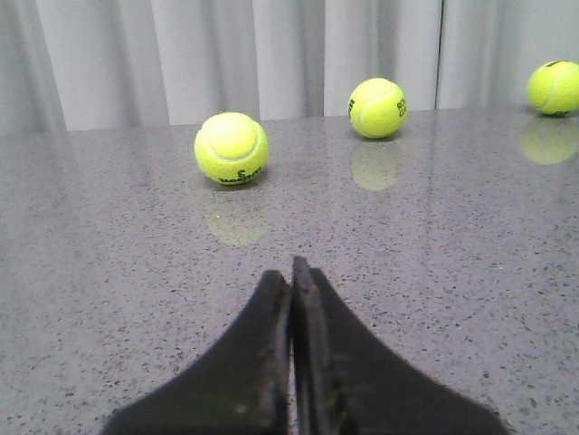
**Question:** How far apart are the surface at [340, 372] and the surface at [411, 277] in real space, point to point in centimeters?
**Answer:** around 21.1 cm

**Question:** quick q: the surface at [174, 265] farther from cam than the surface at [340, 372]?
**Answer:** yep

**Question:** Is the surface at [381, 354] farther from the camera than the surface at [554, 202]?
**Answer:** nope

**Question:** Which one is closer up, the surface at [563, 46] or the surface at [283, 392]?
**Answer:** the surface at [283, 392]

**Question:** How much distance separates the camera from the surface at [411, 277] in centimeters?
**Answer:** around 26.7 cm

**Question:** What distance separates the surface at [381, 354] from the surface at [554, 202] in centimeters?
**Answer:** around 32.2 cm

